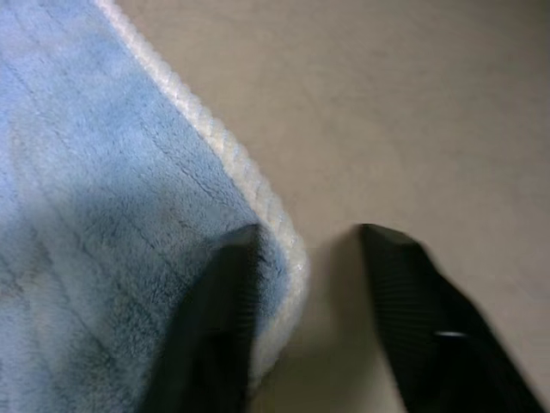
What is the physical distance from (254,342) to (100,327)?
0.039 meters

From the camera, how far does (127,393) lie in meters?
0.078

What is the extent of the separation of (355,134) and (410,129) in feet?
0.065

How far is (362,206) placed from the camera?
0.108 m

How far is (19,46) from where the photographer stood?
118 mm

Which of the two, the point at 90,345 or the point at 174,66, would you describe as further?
the point at 174,66

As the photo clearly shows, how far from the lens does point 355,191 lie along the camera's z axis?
109 mm

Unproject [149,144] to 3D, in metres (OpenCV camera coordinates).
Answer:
(-0.040, -0.020, 0.108)

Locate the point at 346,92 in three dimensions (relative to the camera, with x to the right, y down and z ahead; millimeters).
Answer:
(26, -42, 124)

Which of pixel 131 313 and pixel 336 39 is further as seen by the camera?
pixel 336 39

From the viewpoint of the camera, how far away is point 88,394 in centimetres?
7.8

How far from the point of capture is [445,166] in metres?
0.113

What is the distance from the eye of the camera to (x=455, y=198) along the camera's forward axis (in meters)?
0.109

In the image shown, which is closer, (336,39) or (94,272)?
(94,272)

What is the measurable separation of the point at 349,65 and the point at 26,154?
11.5cm

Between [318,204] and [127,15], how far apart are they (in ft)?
0.359

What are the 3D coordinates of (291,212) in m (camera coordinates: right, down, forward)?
(0.005, 0.002, 0.105)

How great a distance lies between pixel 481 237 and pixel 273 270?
2.59 inches

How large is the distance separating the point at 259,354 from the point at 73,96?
0.104m

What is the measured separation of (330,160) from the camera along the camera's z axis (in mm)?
113

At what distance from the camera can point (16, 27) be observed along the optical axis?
0.121 m
